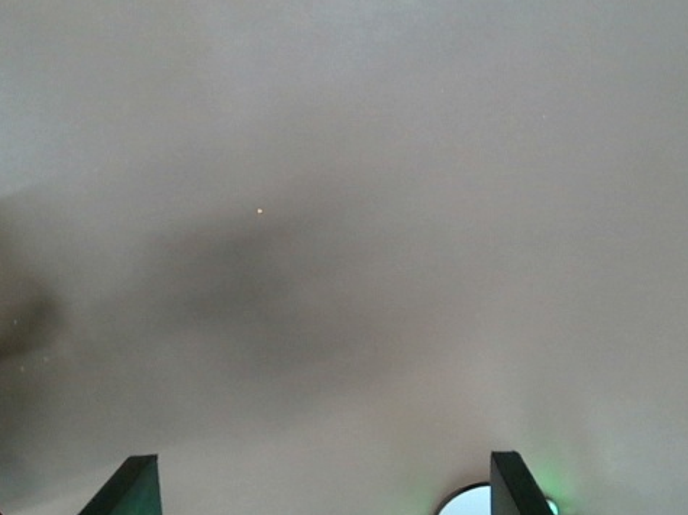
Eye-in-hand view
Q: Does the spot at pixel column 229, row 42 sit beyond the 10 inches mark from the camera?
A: yes
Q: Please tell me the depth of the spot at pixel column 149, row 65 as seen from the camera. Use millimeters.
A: Its depth is about 547 millimeters.
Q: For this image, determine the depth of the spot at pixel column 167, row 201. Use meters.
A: Estimated at 0.597 meters.
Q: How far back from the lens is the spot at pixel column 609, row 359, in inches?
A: About 26.5 inches.
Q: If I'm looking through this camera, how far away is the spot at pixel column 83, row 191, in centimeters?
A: The spot at pixel column 83, row 191 sits about 59.2 centimeters away.
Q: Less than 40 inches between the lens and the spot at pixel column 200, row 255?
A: yes
